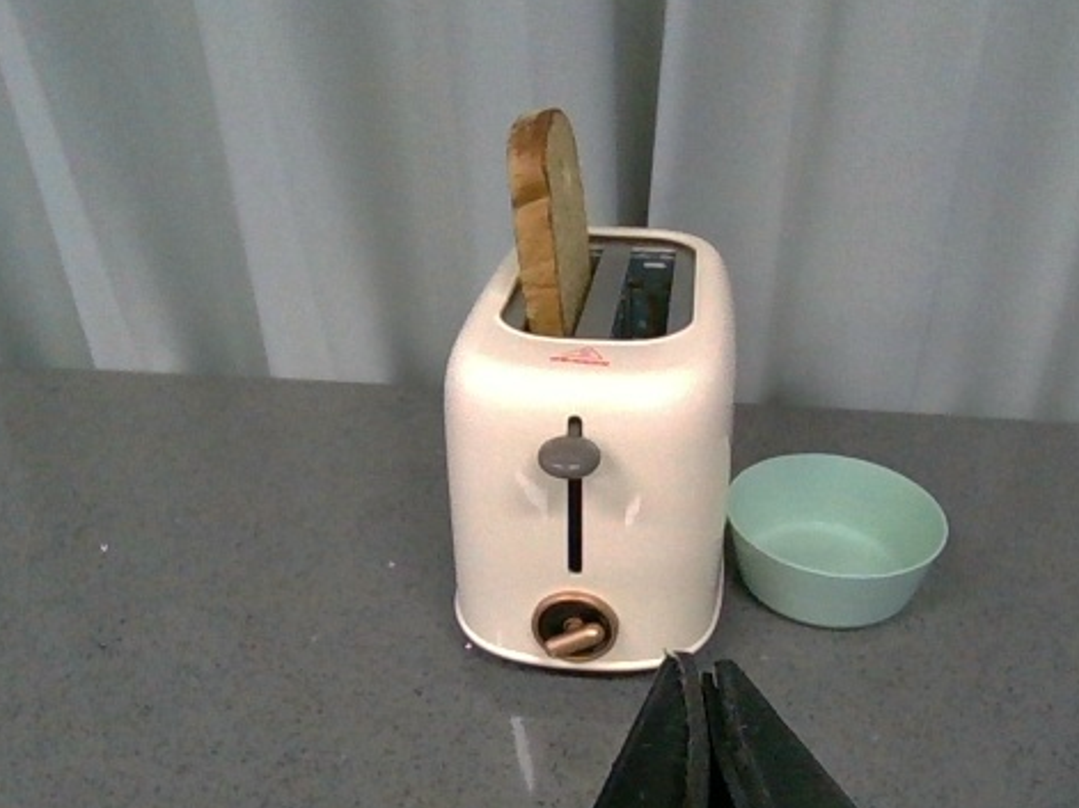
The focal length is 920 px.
Q1. I'd like the real length of the whole toaster at pixel (589, 438), please. Report lengths in centimeters. A rough figure will do.
A1. about 19 cm

Q2. How much distance separates the camera from the green bowl at pixel (837, 536) (centimeters)? A rough figure will do.
A2. about 55 cm

Q3. So how far is the green bowl at pixel (837, 536) from the whole toaster at pixel (589, 438) (centimeters)? A rough figure will do.
A3. about 24 cm

Q4. The whole toaster at pixel (589, 438) less wide than 9 cm? Yes or no?
A4. no

Q5. Quick one: depth of the whole toaster at pixel (589, 438) (centimeters)? A rough figure will do.
A5. about 37 cm

